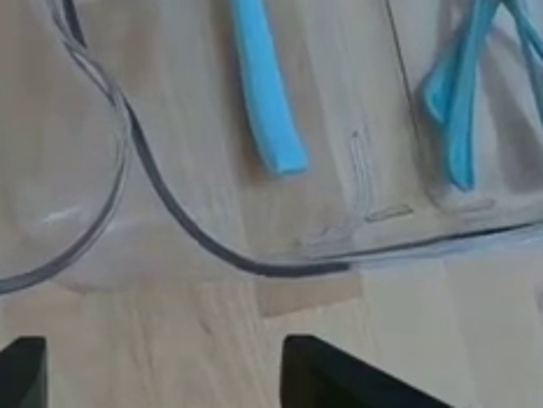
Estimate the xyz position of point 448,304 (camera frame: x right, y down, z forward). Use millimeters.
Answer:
(67, 40, 322)

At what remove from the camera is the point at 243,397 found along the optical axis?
0.258m

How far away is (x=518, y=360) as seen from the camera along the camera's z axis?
338 millimetres

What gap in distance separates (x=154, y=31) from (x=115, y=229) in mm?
75

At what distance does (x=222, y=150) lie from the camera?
275 mm

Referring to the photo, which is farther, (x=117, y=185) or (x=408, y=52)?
(x=408, y=52)

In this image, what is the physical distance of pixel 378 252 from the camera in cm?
30.7

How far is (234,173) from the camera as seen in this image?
0.276 m

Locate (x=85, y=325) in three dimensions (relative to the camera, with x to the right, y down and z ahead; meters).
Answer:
(-0.059, 0.038, 0.230)

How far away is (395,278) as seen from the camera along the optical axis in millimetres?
309

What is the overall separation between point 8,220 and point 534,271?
0.764ft

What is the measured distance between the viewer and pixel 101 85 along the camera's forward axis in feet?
0.828

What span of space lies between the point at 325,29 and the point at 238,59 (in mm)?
46

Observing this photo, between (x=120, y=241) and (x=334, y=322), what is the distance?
0.292ft

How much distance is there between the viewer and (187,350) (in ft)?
0.817

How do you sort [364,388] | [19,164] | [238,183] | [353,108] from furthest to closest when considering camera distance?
[353,108] > [238,183] > [19,164] > [364,388]

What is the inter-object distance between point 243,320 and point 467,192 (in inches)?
4.98

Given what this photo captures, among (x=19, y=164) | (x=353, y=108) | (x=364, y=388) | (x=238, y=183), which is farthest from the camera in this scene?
(x=353, y=108)

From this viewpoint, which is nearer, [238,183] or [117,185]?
[117,185]

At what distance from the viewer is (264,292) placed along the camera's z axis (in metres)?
0.272

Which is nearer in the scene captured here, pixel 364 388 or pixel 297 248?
pixel 364 388

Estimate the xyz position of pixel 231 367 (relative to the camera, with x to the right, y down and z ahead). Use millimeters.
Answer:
(-14, 55, 257)

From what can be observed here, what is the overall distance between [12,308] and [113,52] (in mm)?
96
